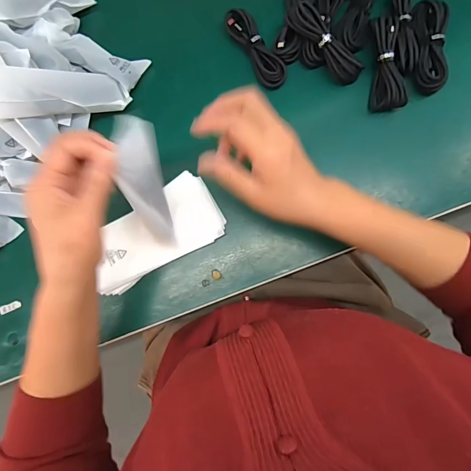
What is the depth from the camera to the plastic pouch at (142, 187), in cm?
32.5
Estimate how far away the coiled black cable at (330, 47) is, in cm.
38.8
